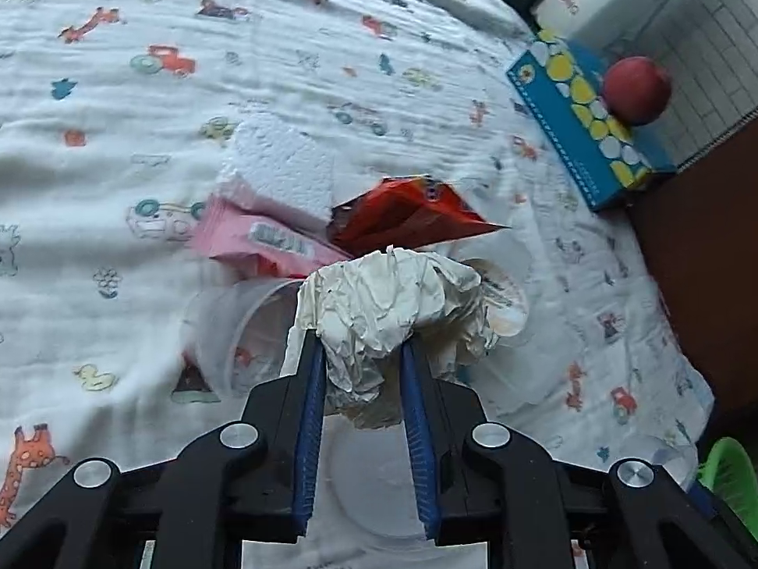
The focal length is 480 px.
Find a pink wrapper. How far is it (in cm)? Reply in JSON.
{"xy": [252, 242], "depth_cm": 22.5}
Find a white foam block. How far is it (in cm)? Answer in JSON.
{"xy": [274, 172], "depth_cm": 25.7}
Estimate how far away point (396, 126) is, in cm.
39.3
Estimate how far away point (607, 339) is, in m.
0.40
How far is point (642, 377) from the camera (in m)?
0.40
